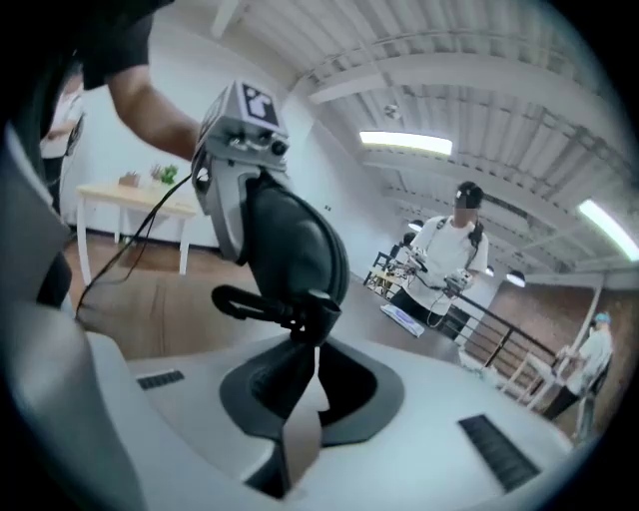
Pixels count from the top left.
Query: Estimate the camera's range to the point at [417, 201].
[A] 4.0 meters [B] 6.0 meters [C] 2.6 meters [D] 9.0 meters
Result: A
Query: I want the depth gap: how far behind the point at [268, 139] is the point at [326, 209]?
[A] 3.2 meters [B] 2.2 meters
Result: A
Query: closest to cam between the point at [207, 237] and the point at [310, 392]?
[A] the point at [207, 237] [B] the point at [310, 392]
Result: B
